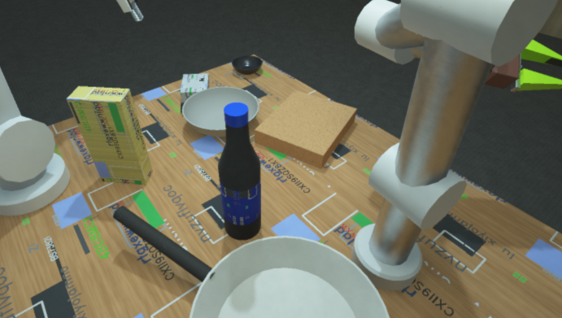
I'd like the distance from the camera to the bowl at (212, 106). Roughly is fine. -> roughly 80 cm
Depth ordering question: pixel (421, 215) in front of the bottle at (240, 176) relative to the camera? (yes/no) -> yes
In this image, which is closer: pixel (386, 75) or the box at (111, 133)? -> the box at (111, 133)
What is the Euclidean distance between the box at (111, 133) and the bottle at (240, 176)? Roughly is fine. -> roughly 25 cm
Report the depth value at pixel (280, 258). Roughly is fine. -> roughly 51 cm
how far between pixel (145, 297) and pixel (421, 215)
Roughly is fine. -> roughly 37 cm
